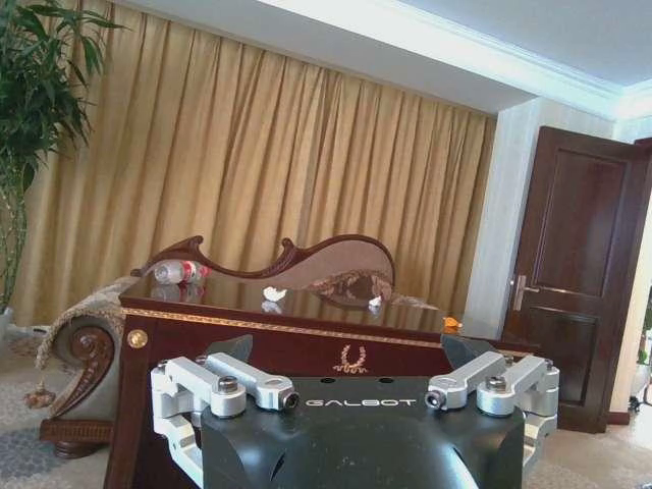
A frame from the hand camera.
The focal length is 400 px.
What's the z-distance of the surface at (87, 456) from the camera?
approx. 62.2 in
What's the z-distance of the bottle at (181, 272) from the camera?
approx. 45.6 in
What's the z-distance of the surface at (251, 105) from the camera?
approx. 119.8 in
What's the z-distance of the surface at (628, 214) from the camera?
approx. 108.6 in
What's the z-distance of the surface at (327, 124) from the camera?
approx. 127.5 in
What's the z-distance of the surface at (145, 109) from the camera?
approx. 110.9 in
